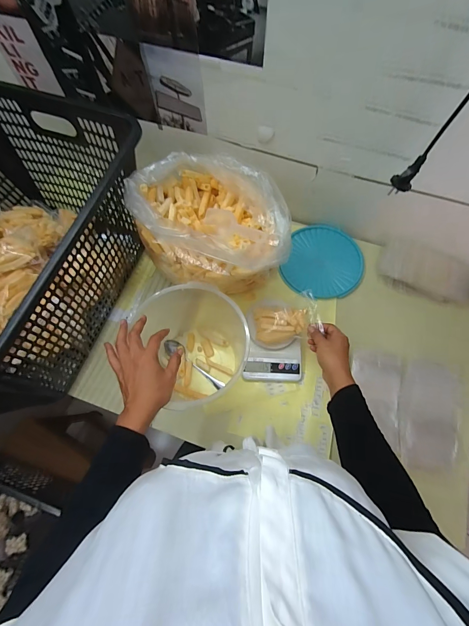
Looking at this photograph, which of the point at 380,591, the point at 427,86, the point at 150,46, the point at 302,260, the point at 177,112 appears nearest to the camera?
the point at 380,591

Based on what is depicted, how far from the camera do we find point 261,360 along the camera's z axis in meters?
0.675

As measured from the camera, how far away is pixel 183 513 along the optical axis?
23.8cm

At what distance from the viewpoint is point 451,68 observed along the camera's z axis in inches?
17.05

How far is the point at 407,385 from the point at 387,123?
49.3cm

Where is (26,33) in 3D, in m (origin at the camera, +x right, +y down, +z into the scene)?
(-0.413, -0.554, 0.613)

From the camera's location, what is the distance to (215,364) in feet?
2.267

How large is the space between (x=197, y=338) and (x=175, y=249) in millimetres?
236

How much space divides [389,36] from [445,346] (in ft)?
1.923

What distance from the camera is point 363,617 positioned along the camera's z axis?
0.181 m

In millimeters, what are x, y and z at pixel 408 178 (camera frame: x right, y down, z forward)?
(269, -208, 477)

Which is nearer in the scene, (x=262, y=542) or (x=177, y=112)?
(x=262, y=542)

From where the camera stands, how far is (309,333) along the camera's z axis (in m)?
0.625

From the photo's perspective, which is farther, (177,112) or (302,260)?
(302,260)

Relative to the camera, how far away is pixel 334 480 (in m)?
0.279

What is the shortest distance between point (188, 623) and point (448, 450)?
0.615 metres

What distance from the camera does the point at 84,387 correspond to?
2.231 feet

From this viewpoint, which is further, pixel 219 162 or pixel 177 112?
pixel 177 112

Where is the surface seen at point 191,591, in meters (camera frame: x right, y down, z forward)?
(-0.026, 0.170, 0.188)

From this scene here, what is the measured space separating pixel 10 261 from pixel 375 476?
775 mm

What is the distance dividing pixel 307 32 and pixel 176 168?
0.288 metres

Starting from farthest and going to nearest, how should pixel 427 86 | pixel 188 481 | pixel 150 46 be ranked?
pixel 150 46, pixel 427 86, pixel 188 481

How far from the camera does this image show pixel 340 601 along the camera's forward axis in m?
0.188
